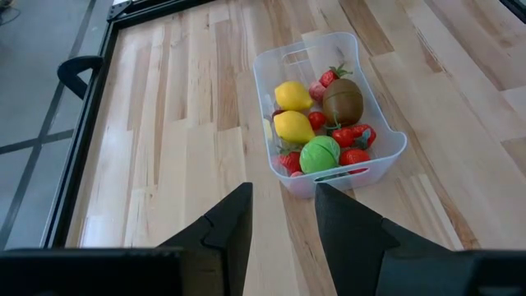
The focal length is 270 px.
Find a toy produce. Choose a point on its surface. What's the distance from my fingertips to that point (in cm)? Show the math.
Where the fingertips would meet: pixel (289, 197), depth: about 11.0 cm
Toy produce: pixel (320, 154), depth: about 30.3 cm
Ahead = object depth - fingertip depth = 30.3 - 11.0 = 19.3 cm
Right of the fingertips: about 5.2 cm
Down from the fingertips: about -1.5 cm
Distance = sqrt(ahead^2 + right^2 + down^2) = sqrt(19.3^2 + 5.2^2 + (-1.5)^2) = 20.0 cm
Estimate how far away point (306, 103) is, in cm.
36.4
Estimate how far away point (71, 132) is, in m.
1.727
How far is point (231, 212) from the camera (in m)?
0.077
